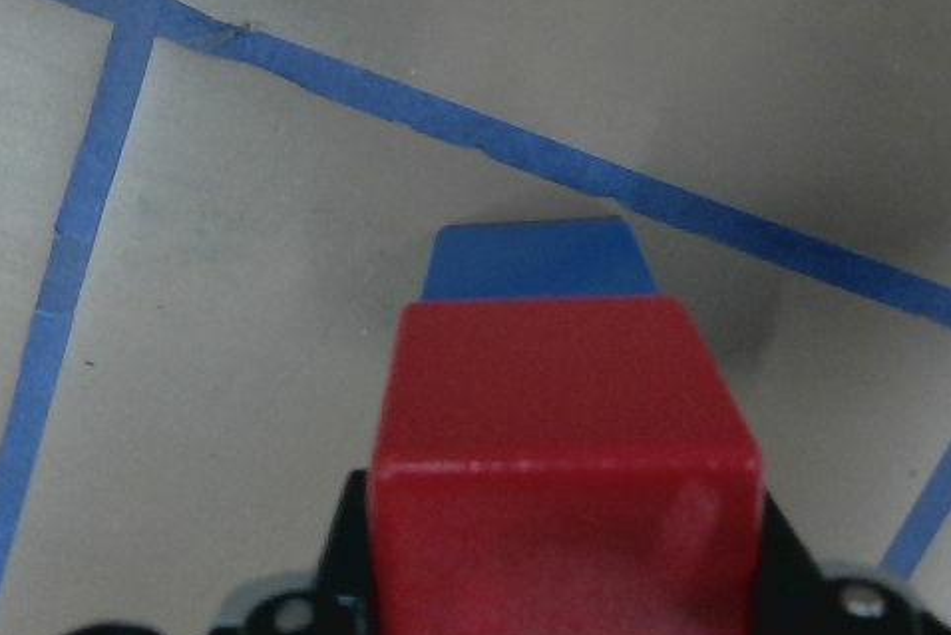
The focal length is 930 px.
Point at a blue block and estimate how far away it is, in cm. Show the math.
Position in the image: (566, 257)
Edge pixels: (431, 261), (640, 256)
Span in pixels = √((640 - 431)² + (261 - 256)²) = 209 px
Real span ≈ 4.7 cm
Depth = focal length · real span / span in pixels = 930 · 4.7 / 209 = 20.9 cm
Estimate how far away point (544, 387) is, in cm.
13.1
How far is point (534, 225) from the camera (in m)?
0.227
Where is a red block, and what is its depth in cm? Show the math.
Position in the image: (566, 490)
Edge pixels: (371, 478), (759, 478)
Span in pixels = 759 - 371 = 388 px
Real span ≈ 4.9 cm
Depth = focal length · real span / span in pixels = 930 · 4.9 / 388 = 11.7 cm
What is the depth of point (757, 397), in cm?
24.2
